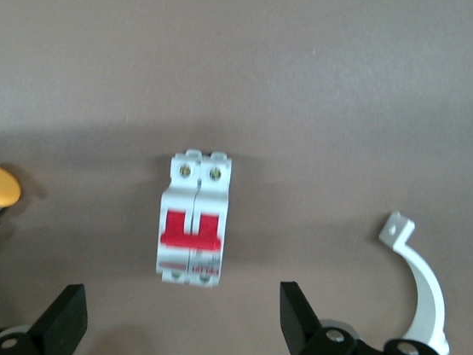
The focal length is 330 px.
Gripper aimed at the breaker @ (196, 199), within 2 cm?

Nope.

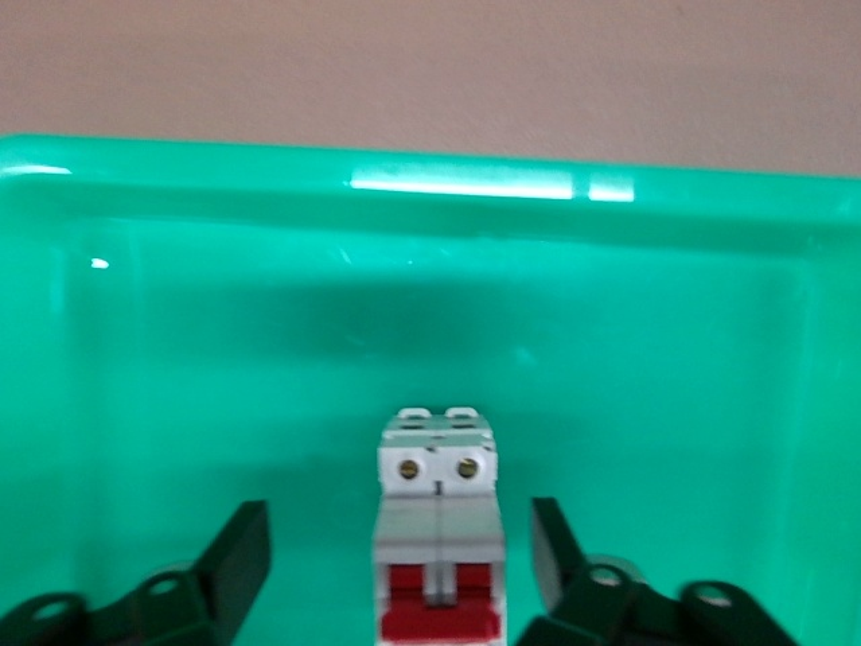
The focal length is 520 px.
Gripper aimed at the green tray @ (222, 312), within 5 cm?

Nope.

